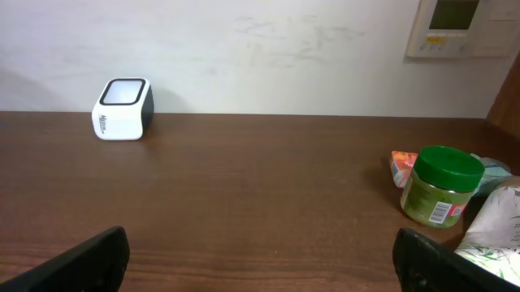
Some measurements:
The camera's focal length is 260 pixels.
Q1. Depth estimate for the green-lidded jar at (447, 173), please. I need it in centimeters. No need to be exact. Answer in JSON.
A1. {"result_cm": 28}

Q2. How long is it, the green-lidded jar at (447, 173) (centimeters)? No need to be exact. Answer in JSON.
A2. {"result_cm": 10}

